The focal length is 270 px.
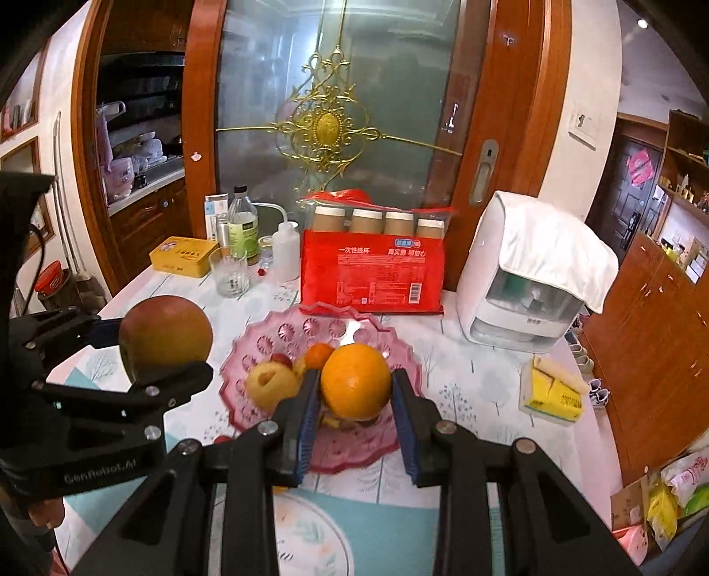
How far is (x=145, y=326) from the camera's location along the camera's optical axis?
0.384ft

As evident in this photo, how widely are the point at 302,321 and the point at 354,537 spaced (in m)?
0.338

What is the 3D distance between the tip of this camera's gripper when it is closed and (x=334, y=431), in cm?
25.6

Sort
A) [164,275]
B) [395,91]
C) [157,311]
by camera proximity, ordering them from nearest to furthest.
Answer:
[157,311] < [395,91] < [164,275]

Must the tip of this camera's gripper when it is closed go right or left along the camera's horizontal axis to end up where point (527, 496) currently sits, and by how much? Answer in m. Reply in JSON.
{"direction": "right", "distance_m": 0.043}

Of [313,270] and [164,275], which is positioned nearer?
[313,270]

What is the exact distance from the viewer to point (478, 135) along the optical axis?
0.438 metres

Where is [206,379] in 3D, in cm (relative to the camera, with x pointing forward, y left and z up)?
(13.2, 8.4, -4.2)

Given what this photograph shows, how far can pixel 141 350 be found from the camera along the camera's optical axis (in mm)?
114

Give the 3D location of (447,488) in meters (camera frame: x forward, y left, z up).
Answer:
(0.056, -0.024, -0.048)

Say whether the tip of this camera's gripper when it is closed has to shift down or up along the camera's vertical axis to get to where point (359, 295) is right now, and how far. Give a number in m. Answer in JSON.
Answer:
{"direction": "up", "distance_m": 0.054}

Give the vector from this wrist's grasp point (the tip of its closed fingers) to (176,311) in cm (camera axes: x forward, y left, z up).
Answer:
(0.1, 10.3, 3.3)

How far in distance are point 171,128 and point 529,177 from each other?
2387mm

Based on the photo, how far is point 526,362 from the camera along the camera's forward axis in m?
0.491

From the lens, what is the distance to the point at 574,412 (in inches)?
13.61

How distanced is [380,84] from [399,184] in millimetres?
243

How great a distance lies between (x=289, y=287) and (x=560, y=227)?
1.837 ft

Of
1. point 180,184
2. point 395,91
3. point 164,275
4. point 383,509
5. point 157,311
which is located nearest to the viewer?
point 157,311

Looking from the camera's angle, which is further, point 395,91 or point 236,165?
point 236,165

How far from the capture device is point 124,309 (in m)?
0.456

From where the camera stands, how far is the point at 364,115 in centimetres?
47.6

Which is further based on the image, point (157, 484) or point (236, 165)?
point (236, 165)

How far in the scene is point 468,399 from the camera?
417mm

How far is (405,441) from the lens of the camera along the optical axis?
85 millimetres

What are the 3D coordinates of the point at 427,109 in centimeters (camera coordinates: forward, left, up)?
(45.4, -15.4, 41.8)

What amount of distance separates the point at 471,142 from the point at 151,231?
1.628 m

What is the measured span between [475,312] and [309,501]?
0.416 meters
